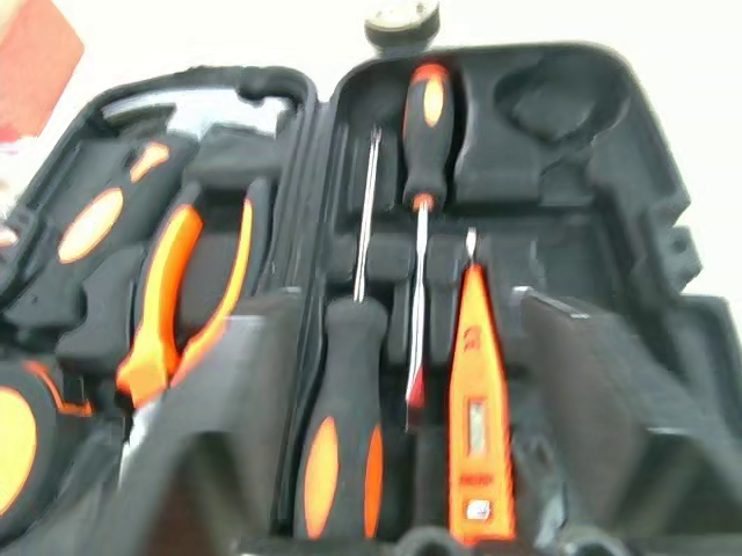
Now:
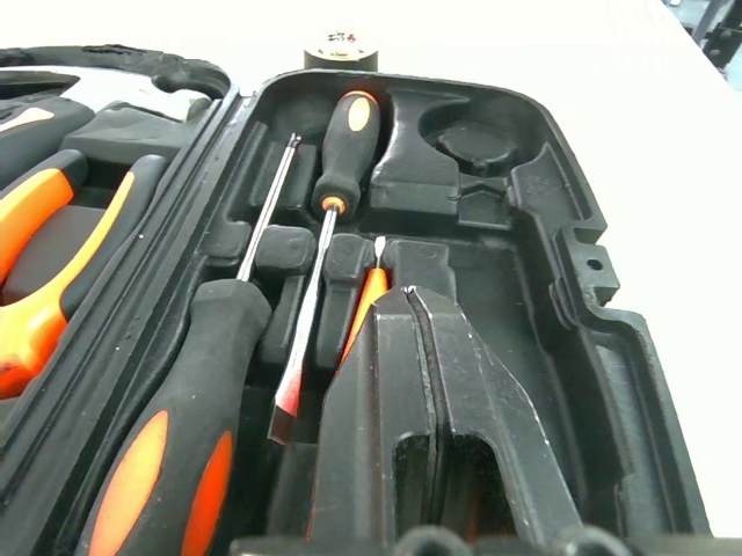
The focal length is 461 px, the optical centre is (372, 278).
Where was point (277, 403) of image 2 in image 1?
[408, 400]
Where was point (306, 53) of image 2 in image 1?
[368, 26]
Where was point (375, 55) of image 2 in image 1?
[436, 10]
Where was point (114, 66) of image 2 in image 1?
[200, 82]
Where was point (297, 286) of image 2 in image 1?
[405, 293]
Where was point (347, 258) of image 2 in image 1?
[444, 264]
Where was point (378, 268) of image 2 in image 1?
[473, 268]
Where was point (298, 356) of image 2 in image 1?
[417, 357]
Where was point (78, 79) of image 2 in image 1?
[174, 105]
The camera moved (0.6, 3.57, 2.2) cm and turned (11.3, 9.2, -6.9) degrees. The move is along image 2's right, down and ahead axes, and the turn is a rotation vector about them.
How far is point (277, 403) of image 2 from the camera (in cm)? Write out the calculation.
Same point in image 1: (408, 400)
Lens distortion: small
Without the rotation = (408, 400) rotated by (-11.3, -9.2, 6.9) degrees = (312, 504)
Disparity in y = 504 - 403 = 101 px
Pixels from centre = 504 - 278 = 226 px
Depth = (focal length * move down - pixels from centre * move ahead) / disparity = (461 * 3.57 - 226 * 2.2) / 101 = (1645.77 - 497.2) / 101 = 1148.57 / 101 = 11.4 cm
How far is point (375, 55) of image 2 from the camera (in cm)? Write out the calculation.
Same point in image 1: (436, 10)
Lens distortion: small
Without the rotation = (436, 10) rotated by (-11.3, -9.2, 6.9) degrees = (383, 127)
Disparity in y = 127 - 55 = 72 px
Pixels from centre = 127 - 278 = -151 px
Depth = (focal length * move down - pixels from centre * move ahead) / disparity = (461 * 3.57 - (-151) * 2.2) / 72 = (1645.77 - (-332.2)) / 72 = 1977.97 / 72 = 27.5 cm
